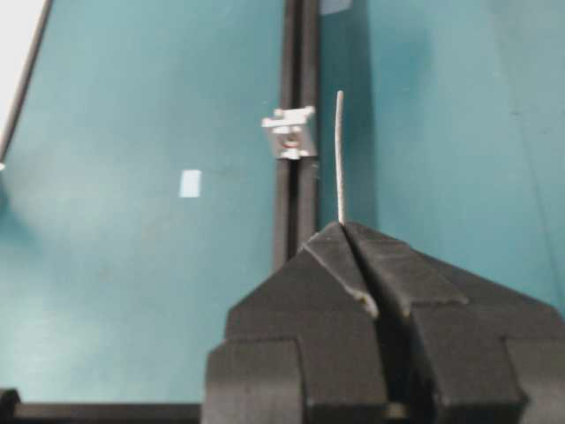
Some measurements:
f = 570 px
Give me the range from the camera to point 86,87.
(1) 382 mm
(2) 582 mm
1
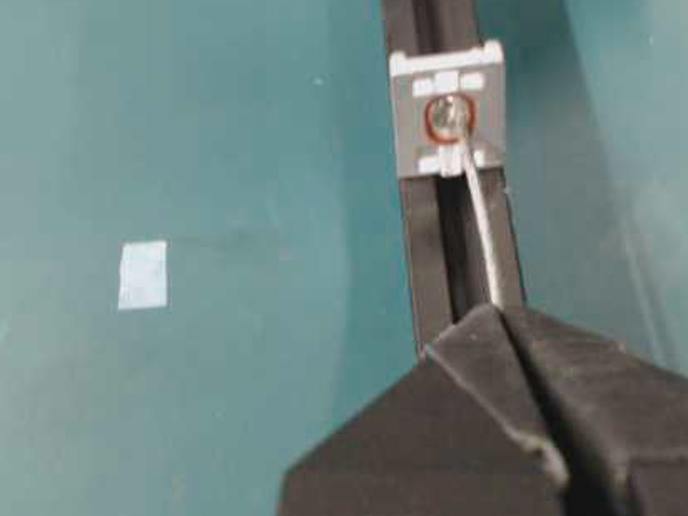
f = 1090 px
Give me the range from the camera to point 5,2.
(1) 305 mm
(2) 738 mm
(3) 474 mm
1
